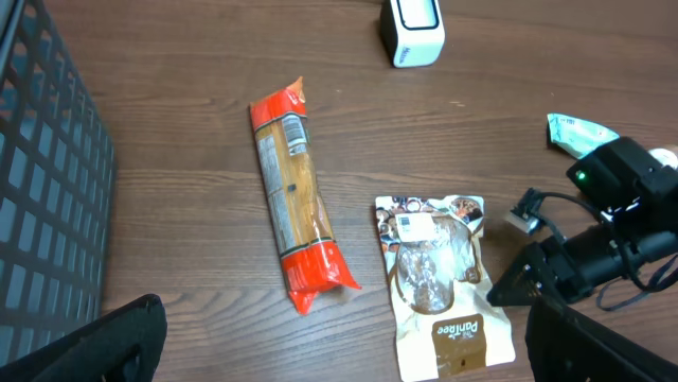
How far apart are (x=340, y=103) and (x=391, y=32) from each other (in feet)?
0.523

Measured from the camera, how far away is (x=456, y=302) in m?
0.454

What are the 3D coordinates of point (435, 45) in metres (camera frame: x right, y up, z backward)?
(0.163, 0.249, -0.584)

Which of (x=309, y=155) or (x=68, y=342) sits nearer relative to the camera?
(x=68, y=342)

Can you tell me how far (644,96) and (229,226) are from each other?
2.800ft

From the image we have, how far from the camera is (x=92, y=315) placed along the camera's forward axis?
0.342m

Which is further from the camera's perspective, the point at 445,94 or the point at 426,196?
the point at 445,94

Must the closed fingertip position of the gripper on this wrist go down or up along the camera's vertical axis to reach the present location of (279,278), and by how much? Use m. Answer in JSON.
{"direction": "down", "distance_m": 0.074}

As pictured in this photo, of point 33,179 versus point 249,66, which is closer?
point 33,179

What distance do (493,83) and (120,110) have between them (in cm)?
62.3

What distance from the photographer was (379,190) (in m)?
0.504

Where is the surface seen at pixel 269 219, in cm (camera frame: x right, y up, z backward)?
(-9.4, -3.6, -45.6)

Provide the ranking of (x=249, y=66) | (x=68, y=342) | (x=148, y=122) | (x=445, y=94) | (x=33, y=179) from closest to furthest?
(x=68, y=342)
(x=33, y=179)
(x=148, y=122)
(x=249, y=66)
(x=445, y=94)

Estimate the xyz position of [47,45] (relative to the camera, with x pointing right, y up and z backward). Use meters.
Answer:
(-0.231, 0.115, -0.268)

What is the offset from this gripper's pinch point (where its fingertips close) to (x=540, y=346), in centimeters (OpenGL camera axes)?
(4.8, -0.3, 1.5)

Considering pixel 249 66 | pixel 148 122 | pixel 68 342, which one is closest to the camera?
pixel 68 342

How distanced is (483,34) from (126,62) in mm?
649

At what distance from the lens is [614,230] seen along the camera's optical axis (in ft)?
1.181

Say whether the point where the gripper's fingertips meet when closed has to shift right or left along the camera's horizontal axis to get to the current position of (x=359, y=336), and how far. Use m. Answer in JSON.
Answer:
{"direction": "right", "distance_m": 0.024}

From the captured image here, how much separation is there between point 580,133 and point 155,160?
0.670 m

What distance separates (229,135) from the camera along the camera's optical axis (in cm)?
49.5

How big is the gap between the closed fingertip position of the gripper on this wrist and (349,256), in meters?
0.364

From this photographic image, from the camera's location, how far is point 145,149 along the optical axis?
0.464 meters

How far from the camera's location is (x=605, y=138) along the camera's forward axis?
593 millimetres

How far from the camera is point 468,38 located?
678 mm

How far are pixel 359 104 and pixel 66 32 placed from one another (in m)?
0.460

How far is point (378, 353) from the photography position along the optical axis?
0.413 meters
